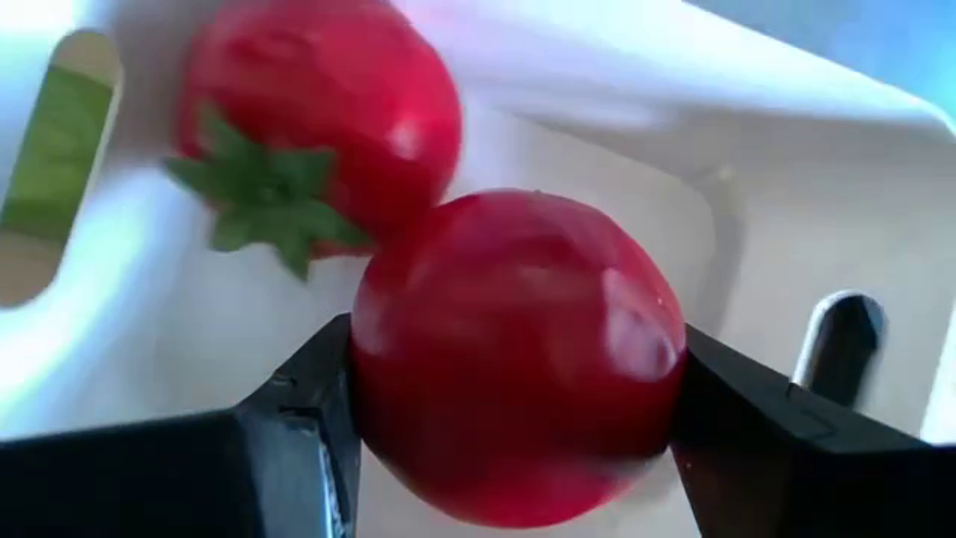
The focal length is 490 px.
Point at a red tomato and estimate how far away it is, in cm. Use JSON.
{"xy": [320, 73], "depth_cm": 10.3}
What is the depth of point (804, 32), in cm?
18.1
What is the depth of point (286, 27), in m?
0.102
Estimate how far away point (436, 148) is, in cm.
11.7
